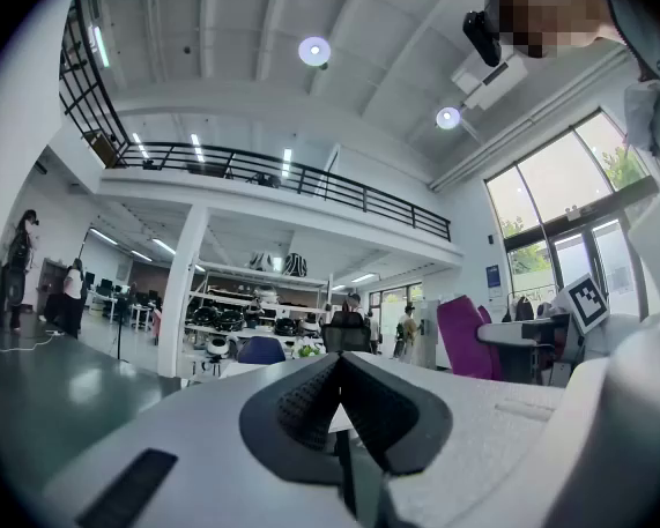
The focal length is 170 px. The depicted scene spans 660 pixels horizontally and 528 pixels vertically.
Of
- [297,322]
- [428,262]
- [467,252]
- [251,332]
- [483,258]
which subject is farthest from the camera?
[428,262]

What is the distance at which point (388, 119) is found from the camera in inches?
139.67

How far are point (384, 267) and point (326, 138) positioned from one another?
365.1 centimetres

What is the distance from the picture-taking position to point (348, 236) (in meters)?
2.748

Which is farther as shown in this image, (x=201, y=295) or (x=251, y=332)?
(x=251, y=332)

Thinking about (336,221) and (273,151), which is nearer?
(336,221)

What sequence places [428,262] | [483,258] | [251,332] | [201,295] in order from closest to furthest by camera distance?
[201,295] < [251,332] < [483,258] < [428,262]

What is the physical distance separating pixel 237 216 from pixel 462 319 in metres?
2.810

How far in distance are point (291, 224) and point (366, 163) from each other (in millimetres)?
2628

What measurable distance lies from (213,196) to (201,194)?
19.3cm

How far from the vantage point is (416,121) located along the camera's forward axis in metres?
3.429

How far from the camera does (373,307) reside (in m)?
5.762

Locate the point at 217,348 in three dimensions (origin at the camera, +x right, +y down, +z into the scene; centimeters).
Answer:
(-144.4, 107.7, 191.5)

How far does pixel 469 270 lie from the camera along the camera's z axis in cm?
330.8

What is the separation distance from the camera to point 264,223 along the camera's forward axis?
256.3 cm

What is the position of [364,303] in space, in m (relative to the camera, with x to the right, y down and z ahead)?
(1.190, 1.366, 5.869)

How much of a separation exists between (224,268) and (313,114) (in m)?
4.078

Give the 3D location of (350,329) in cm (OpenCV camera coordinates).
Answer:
(20.8, 67.4, 170.8)

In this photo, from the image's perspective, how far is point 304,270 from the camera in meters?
2.591

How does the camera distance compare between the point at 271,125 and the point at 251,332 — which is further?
the point at 271,125

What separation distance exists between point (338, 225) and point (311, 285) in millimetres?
1084

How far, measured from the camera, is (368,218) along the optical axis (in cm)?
285.4

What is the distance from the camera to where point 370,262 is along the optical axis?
400.2 cm
